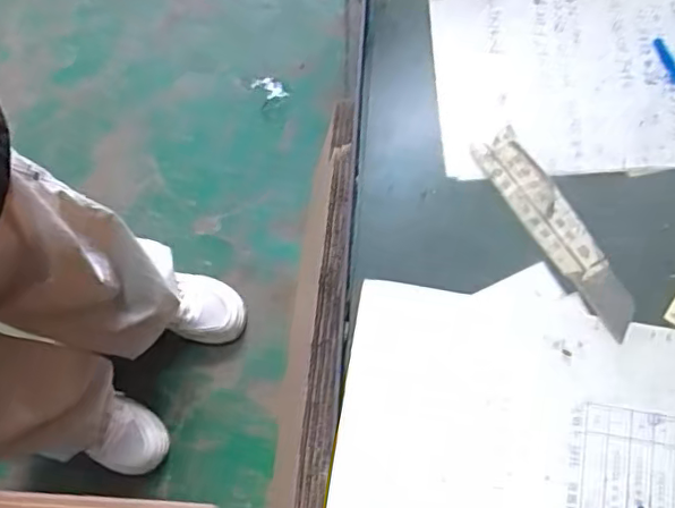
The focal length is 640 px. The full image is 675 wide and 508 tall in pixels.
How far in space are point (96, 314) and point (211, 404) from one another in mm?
249

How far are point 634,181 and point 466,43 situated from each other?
0.352 ft

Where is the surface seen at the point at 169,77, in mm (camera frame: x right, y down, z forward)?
(-316, -330, 1205)

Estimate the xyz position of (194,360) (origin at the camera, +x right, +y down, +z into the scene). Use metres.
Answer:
(-0.238, 0.176, 1.066)

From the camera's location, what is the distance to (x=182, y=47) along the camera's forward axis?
121.8cm

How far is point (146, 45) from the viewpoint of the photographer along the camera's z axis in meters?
1.196

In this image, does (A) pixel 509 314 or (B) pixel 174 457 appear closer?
(A) pixel 509 314

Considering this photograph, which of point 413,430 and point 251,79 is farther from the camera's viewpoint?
point 251,79

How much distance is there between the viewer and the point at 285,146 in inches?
43.91

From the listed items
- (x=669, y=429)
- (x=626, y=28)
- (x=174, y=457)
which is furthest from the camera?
(x=174, y=457)

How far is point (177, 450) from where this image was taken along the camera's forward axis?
1.032 meters

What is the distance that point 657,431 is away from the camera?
0.918 feet

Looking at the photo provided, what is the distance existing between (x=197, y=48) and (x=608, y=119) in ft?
3.413

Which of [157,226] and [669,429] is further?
[157,226]

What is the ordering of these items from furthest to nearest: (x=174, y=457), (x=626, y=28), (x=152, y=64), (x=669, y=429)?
1. (x=152, y=64)
2. (x=174, y=457)
3. (x=626, y=28)
4. (x=669, y=429)

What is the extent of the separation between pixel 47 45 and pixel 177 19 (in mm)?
248

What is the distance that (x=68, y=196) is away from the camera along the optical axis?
78.2 cm

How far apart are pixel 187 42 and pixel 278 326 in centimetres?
57.5

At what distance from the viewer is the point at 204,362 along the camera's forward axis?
3.497ft

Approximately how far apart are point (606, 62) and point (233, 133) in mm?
904

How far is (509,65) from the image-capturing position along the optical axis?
32.3 cm

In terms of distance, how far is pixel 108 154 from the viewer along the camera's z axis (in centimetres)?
114.4

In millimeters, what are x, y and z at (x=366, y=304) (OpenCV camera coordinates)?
(13, 23, 296)
